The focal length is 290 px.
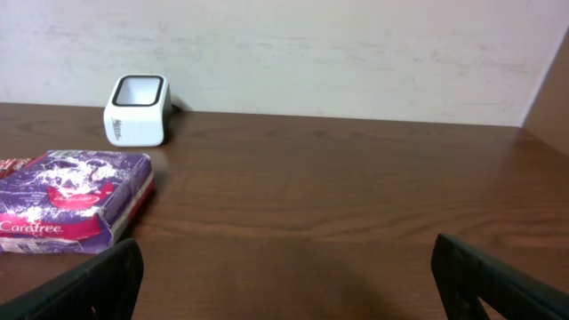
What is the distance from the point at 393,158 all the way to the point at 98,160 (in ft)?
1.42

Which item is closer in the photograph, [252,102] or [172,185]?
[172,185]

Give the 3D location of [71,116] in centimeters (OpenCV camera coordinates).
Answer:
(-41.3, -8.4, 56.1)

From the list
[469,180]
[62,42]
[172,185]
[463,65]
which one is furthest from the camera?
[463,65]

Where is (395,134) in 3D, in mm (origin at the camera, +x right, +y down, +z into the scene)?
(225, -48, 573)

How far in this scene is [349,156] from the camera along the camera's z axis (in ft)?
1.60

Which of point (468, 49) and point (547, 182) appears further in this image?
point (468, 49)

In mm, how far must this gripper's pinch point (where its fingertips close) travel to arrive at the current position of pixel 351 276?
218

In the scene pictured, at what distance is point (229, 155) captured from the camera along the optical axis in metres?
0.47

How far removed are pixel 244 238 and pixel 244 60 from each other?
1.188 ft

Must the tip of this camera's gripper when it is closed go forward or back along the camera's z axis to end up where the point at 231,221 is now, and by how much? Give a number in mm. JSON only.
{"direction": "forward", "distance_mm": 247}

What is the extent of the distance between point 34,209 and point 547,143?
2.716ft

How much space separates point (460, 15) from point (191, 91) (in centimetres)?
52.8

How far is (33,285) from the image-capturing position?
0.26 m

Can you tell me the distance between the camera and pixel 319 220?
0.35m

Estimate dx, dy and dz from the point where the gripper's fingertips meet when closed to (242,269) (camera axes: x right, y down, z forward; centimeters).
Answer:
(-3.9, 7.5, 19.0)

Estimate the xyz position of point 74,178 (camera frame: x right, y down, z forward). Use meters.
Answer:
(-0.212, 0.020, 0.291)

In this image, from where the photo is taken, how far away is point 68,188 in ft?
0.91

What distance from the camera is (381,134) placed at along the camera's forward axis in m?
0.57

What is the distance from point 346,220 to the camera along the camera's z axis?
354mm

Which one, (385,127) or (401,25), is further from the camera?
(385,127)

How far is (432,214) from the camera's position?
37.1 centimetres

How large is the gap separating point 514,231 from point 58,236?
50.0cm

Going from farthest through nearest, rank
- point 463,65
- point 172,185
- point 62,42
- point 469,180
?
point 463,65
point 62,42
point 469,180
point 172,185

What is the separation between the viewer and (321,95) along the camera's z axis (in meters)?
0.59

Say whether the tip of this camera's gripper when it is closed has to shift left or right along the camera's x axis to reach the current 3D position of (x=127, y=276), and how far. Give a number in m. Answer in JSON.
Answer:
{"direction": "left", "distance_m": 0.045}
